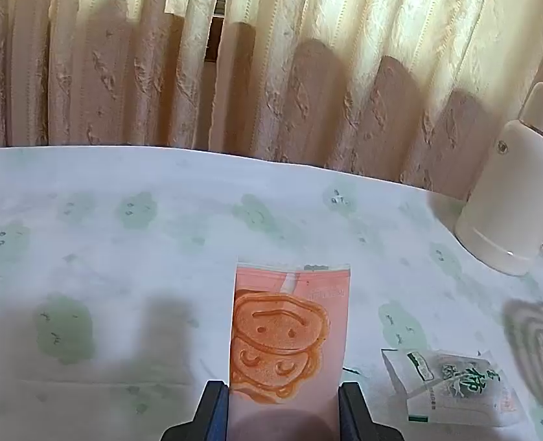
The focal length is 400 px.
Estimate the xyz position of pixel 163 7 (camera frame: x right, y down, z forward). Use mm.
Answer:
(-213, -435, 698)

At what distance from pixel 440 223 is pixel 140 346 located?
42.7 centimetres

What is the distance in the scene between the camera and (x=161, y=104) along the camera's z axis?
0.826m

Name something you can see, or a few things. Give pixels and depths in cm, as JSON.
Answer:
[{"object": "pink snack packet", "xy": [280, 402], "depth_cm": 10.4}, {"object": "counter", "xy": [27, 266], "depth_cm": 28.7}]

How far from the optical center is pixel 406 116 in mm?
967

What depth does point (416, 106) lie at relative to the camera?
37.02 inches

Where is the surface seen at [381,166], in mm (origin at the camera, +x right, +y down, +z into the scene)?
(293, -152, 1039)

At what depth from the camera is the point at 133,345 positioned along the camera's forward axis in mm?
248

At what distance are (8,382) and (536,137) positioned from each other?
550mm

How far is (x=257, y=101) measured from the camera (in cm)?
82.1

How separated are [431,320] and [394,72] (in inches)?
30.42

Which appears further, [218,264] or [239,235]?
[239,235]

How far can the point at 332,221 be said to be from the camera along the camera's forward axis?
444 millimetres

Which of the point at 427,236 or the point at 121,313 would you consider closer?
the point at 121,313

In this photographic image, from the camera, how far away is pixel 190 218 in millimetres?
390

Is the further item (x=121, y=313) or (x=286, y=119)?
(x=286, y=119)

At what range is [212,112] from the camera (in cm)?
90.3

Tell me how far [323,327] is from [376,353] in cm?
20.2
